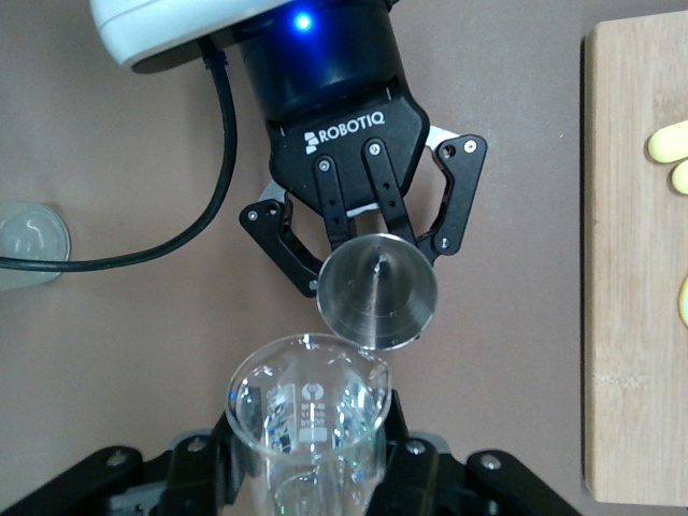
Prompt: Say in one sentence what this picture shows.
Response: A Robotiq gripper on another robot arm holds a metal cup near a clear glass held between the black fingers at the bottom of the view, with a wooden board off to the right.

Prompt: Compute the depth of the steel cone cup @ (378, 294) in camera coordinates. Answer in a sentence.
Response: Measured from the camera, the steel cone cup @ (378, 294) is 15.9 centimetres away.

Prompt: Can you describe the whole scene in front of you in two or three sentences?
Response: Black gripper fingers at the bottom of the view hold a clear glass with white printing on it, while a second arm with a black Robotiq gripper and a glowing blue light holds a shiny metal cup just beyond it. A light wooden board with some pale yellow pieces on it is at the right edge, and a translucent round container sits at the left behind a black cable. Everything is set against a plain greyish-brown surface.

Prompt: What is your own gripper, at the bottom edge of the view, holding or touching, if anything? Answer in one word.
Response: Glass

